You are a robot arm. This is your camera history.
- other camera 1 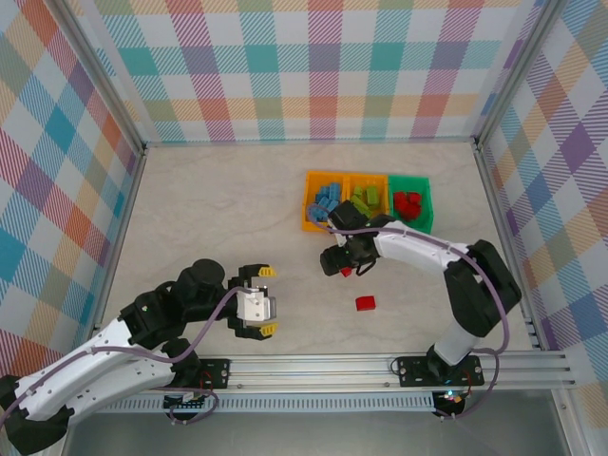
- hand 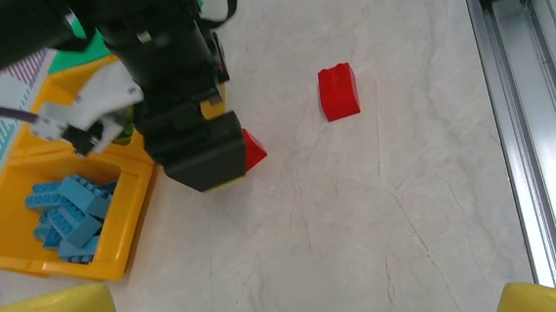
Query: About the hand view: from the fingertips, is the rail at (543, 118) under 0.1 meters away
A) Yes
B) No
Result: B
